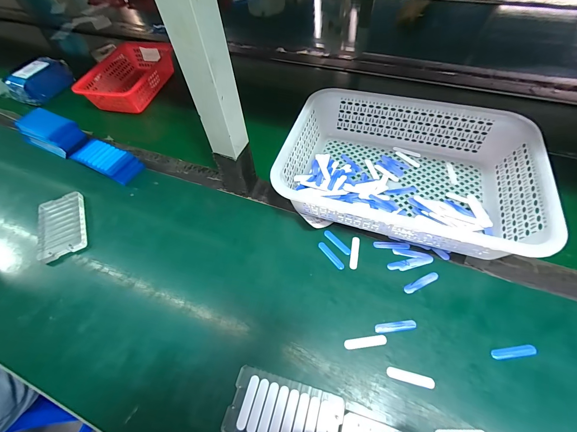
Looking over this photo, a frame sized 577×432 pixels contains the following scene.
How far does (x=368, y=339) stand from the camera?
0.334 metres

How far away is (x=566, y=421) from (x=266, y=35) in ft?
4.870

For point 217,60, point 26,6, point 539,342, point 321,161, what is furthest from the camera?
point 26,6

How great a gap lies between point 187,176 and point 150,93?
1.004 ft

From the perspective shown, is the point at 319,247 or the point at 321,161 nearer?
the point at 319,247

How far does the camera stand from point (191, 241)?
42.8 cm

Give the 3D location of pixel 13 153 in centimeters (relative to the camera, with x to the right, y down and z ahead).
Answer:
(-61.6, -14.0, 60.3)

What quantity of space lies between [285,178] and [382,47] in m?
1.940

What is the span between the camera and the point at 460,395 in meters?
0.298

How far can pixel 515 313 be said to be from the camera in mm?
341

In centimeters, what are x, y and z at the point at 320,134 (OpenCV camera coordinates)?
(6.2, -15.9, 52.4)

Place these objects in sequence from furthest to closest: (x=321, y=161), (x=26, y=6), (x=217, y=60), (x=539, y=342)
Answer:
(x=26, y=6) > (x=321, y=161) > (x=539, y=342) > (x=217, y=60)

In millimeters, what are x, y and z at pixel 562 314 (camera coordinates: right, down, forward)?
(341, 122, 335)

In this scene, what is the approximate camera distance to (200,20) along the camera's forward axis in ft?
0.820

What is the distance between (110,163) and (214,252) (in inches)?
10.83

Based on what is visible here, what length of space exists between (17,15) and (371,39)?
1827mm

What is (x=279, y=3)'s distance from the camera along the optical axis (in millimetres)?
1183

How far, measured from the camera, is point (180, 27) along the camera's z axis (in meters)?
0.256

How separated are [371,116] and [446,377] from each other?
1.365ft

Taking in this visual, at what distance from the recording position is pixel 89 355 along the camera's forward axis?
347 millimetres

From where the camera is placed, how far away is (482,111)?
0.437 meters

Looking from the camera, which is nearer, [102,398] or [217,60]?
[217,60]

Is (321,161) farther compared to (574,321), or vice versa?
(321,161)
